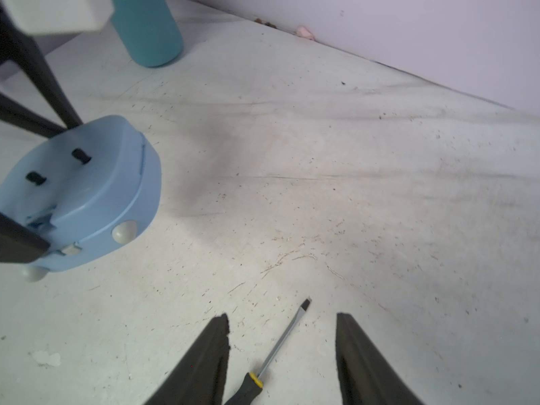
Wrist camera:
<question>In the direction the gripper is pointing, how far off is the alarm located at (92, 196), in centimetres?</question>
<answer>4.6</answer>
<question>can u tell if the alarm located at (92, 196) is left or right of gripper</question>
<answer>left</answer>
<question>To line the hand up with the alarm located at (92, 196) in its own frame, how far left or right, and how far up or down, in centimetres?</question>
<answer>10.0 left, 3.4 up</answer>
